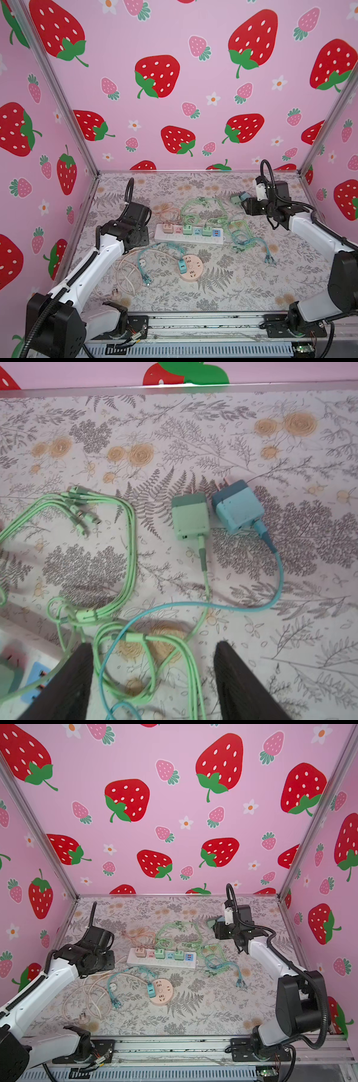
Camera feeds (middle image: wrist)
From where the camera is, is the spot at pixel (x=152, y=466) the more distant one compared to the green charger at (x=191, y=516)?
yes
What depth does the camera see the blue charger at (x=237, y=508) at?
24.4 centimeters
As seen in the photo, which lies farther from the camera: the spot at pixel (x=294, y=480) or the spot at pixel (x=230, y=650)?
the spot at pixel (x=294, y=480)
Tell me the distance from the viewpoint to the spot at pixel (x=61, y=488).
31.2 centimeters
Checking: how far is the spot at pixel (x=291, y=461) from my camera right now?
28.3 centimeters
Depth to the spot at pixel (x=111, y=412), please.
34.6 centimeters
